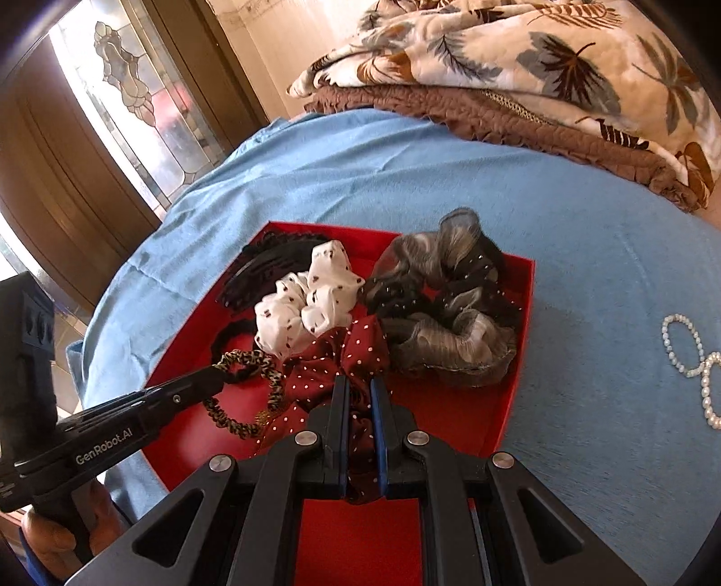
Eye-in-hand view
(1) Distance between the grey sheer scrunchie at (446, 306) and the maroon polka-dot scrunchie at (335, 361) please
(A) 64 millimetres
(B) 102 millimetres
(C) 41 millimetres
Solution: (A)
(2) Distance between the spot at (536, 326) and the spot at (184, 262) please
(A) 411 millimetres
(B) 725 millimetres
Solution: (A)
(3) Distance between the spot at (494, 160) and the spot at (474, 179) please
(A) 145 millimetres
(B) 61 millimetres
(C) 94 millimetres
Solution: (B)
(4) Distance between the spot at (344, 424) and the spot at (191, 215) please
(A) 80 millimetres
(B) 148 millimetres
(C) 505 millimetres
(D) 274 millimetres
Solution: (C)
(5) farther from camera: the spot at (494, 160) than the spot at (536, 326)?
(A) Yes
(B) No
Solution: (A)
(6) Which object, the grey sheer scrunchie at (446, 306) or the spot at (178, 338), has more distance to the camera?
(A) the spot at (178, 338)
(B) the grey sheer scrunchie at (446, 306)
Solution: (A)
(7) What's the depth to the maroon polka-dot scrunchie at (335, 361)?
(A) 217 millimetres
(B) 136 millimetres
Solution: (B)
